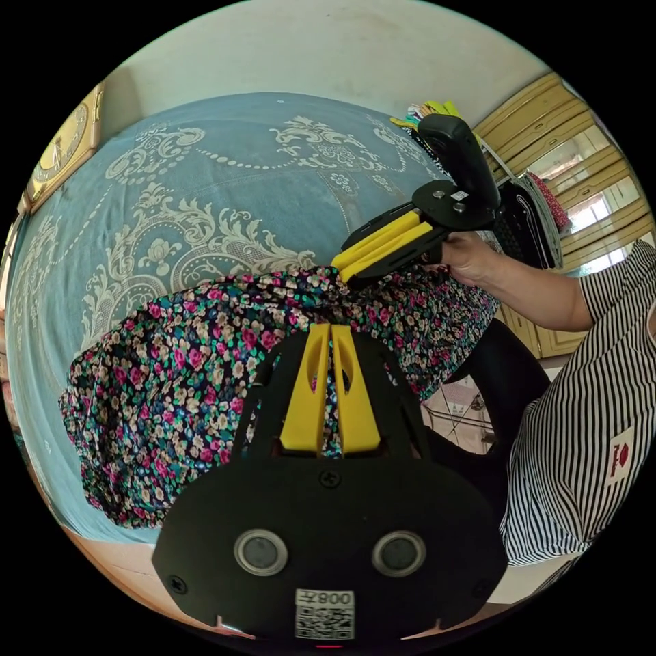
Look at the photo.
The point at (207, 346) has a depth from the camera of 19.1 cm.
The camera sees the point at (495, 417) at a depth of 43.2 cm.
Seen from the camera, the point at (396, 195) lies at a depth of 40.8 cm.
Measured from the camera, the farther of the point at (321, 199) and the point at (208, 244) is the point at (321, 199).
